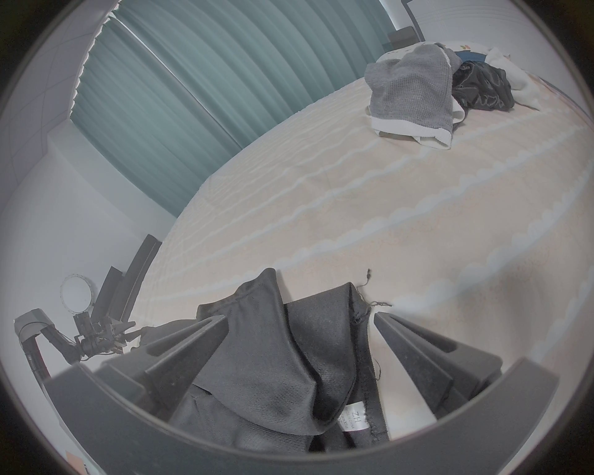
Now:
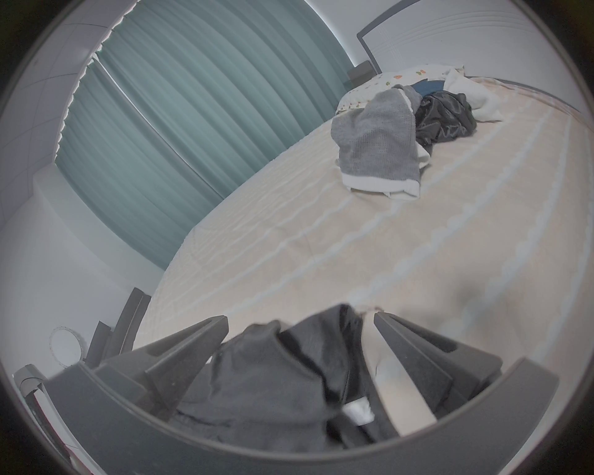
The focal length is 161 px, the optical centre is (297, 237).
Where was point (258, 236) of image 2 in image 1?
[275, 175]
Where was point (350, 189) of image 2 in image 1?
[378, 133]
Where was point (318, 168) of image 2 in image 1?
[346, 116]
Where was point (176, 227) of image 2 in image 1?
[192, 176]
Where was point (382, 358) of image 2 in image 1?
[396, 292]
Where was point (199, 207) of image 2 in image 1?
[217, 156]
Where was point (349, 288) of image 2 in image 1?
[367, 218]
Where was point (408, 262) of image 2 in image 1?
[433, 200]
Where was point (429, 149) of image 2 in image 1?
[464, 110]
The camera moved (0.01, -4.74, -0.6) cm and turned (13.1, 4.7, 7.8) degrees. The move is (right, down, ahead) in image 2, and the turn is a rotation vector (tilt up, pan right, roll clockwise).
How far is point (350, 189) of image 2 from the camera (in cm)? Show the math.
Match in image 1: (378, 133)
Lens distortion: too large to triangulate
Depth by eye ≈ 27.5 cm
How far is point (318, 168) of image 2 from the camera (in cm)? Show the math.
Match in image 1: (346, 116)
Lens distortion: too large to triangulate
Depth by eye ≈ 43.5 cm
